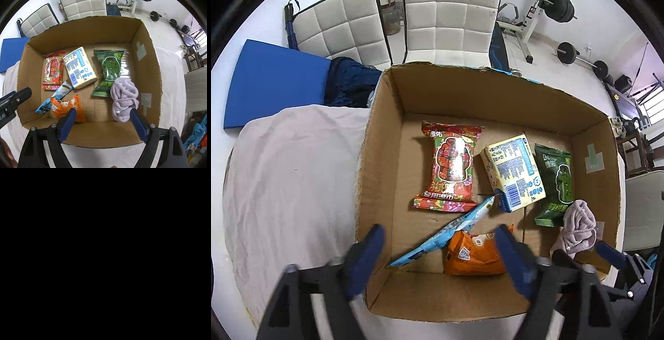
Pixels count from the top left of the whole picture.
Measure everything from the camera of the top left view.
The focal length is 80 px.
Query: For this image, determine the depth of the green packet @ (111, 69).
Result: Around 16.8 cm.
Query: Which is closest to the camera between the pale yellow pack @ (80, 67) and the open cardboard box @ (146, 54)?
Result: The open cardboard box is closer.
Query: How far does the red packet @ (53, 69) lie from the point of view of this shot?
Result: It's roughly 19.5 cm from the lens.
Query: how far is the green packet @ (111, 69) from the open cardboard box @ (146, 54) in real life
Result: Estimated: 8.5 cm.
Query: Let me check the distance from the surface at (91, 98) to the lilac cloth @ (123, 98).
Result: ~10.0 cm
